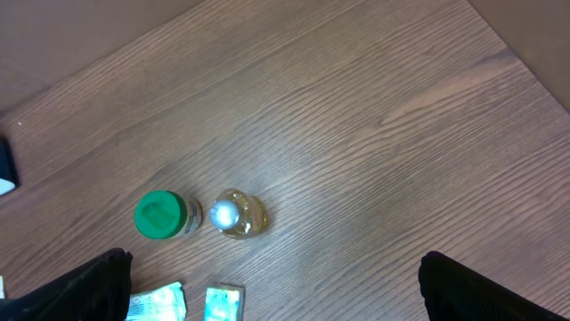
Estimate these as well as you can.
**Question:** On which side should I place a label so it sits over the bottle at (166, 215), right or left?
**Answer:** Left

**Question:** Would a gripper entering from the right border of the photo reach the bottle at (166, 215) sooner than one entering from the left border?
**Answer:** No

